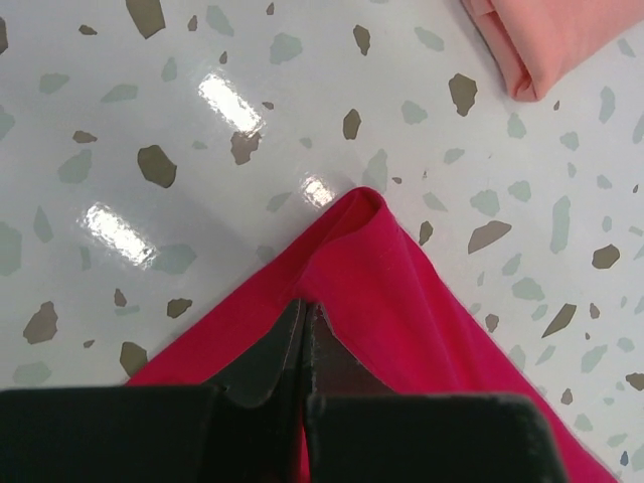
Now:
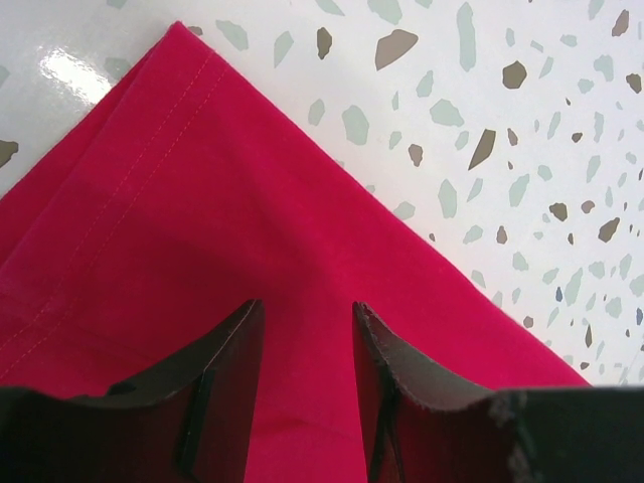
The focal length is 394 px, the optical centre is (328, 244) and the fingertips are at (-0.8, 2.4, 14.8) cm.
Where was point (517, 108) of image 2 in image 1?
[604, 285]
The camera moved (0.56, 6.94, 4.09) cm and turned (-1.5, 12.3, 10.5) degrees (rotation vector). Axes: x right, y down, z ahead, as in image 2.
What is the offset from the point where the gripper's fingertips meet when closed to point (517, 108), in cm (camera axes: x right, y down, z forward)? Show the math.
In image 1: (604, 285)
Lens distortion: small
Without the rotation = (604, 285) rotated by (1.5, -12.3, -10.5) degrees = (495, 233)
Disparity in y = 233 - 108 = 125 px
Pixels from centre = 233 - 244 = -11 px
Depth = (focal length * move down - pixels from centre * move ahead) / disparity = (394 * 6.94 - (-11) * 4.09) / 125 = (2734.36 - (-44.99)) / 125 = 2779.35 / 125 = 22.2 cm
Right of the camera ~ 10.8 cm
Down from the camera ~ -7.8 cm
Offset = (right, down, depth) - fingertips = (10.8, -7.8, 22.2) - (-0.8, 2.4, 14.8) = (11.6, -10.2, 7.4) cm
Would closing now pinch that exact spot? no
